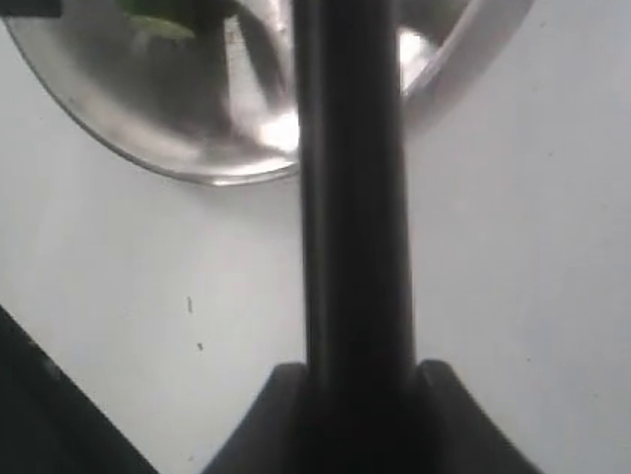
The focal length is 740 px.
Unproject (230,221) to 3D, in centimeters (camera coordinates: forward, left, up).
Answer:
(30.9, 3.5, 0.7)

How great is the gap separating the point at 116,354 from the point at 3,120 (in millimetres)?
129

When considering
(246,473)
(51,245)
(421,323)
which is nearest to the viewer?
(246,473)

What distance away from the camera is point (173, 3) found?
288mm

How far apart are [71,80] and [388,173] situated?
0.892ft

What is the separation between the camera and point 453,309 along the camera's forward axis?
0.26 metres

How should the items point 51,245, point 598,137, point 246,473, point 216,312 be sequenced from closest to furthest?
point 246,473 → point 598,137 → point 216,312 → point 51,245

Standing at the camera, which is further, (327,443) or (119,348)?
(119,348)

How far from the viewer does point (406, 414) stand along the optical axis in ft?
0.32

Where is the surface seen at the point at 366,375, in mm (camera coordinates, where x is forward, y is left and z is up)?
(101, -7, -19)

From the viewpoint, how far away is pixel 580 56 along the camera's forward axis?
8.63 inches

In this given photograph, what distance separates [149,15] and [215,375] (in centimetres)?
15.4

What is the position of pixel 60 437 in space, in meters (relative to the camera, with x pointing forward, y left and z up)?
(0.498, 0.168, -0.132)

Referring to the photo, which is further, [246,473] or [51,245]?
[51,245]

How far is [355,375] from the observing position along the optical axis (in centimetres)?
10.1

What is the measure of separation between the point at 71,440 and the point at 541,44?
409mm

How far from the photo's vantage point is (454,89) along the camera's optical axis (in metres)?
0.24

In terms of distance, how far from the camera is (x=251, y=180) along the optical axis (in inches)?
11.38

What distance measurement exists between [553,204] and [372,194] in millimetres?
148

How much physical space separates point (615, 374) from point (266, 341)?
14.0 cm

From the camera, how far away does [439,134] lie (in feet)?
0.82

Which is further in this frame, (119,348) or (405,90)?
(119,348)

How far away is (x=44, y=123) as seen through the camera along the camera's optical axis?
361mm
